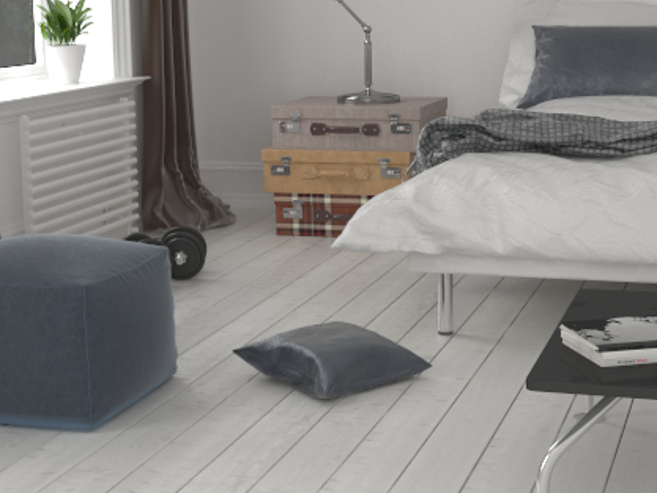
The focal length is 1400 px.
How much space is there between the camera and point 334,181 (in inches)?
230

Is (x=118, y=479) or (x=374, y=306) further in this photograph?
(x=374, y=306)

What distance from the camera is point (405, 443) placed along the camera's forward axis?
3.27 meters

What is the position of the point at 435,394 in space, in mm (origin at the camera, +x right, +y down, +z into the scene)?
(277, 382, 3648)

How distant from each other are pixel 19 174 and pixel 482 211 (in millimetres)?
1938

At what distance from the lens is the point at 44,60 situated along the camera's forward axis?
595 cm

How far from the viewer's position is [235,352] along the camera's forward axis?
12.5 ft

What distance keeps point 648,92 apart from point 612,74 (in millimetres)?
156

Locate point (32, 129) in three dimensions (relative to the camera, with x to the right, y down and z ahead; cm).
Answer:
(-111, -44, 520)

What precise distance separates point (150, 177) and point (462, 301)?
1865mm

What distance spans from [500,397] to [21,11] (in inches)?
121

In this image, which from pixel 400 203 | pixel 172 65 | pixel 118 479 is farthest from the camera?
pixel 172 65

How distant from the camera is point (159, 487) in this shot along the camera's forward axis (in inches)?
119

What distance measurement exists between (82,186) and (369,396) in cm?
212

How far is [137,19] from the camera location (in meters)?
6.03

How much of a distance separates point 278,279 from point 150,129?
4.17 feet

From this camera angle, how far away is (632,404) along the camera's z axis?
11.6 feet

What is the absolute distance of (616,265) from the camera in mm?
3972

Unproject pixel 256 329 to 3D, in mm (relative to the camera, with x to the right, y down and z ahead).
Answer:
(-225, 257, 4346)

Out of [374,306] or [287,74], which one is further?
[287,74]

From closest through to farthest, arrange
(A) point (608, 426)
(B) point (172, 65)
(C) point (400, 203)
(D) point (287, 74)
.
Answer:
(A) point (608, 426) < (C) point (400, 203) < (B) point (172, 65) < (D) point (287, 74)

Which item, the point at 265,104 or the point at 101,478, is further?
the point at 265,104

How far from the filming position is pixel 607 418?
11.3ft
